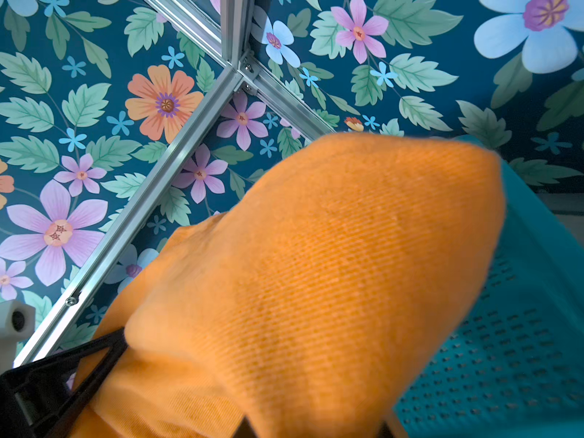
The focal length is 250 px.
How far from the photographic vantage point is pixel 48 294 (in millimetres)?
395

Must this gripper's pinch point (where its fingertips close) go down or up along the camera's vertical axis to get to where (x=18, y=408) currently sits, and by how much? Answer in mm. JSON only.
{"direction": "down", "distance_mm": 67}

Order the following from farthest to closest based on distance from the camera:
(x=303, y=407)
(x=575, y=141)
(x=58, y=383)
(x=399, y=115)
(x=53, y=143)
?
(x=53, y=143), (x=399, y=115), (x=575, y=141), (x=58, y=383), (x=303, y=407)

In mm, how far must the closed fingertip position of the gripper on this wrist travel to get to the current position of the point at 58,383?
214

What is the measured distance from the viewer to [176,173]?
0.42 meters

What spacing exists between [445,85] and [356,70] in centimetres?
10.5

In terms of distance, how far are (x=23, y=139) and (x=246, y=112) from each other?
1.076 ft

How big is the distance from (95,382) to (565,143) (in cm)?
46.9

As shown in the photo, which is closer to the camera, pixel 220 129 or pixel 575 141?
pixel 575 141

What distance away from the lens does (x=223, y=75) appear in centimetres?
41.0

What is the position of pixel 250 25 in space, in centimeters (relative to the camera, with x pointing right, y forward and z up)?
(-5.7, 33.9, 25.0)

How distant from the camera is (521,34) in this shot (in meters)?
0.17

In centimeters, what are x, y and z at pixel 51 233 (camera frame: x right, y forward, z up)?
(-36.8, 39.0, -2.0)

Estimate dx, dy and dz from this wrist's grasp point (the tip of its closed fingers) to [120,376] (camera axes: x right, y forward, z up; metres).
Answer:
(-0.146, 0.113, -0.071)

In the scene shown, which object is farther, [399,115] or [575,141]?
[399,115]

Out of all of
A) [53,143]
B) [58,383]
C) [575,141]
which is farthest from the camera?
[53,143]

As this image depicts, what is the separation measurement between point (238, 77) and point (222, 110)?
0.06 meters

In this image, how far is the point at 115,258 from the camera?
39.6cm

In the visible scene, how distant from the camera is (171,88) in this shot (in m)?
0.42

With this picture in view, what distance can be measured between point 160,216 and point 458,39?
454 mm

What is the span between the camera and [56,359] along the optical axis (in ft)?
0.65

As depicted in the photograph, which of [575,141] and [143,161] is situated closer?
[575,141]

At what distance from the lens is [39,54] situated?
0.37 metres

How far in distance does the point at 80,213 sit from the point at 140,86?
0.693 ft

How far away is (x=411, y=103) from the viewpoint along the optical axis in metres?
0.29

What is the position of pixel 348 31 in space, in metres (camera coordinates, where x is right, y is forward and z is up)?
(0.062, 0.261, 0.189)

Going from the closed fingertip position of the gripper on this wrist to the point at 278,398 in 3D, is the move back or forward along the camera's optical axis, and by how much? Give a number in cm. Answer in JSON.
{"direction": "back", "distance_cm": 3.4}
